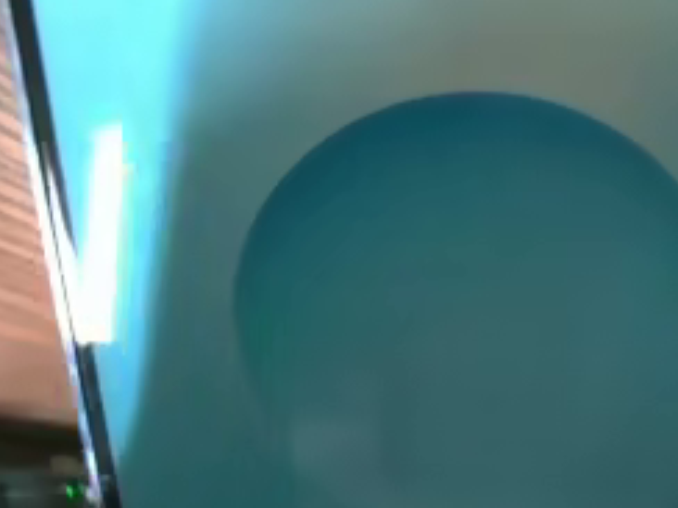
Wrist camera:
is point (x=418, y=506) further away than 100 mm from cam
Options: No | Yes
No
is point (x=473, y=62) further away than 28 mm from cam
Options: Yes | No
Yes
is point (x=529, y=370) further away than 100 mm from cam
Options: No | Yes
No
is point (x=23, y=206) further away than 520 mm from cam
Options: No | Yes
No
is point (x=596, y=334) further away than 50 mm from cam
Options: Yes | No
Yes
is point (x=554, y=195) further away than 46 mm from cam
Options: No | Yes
Yes
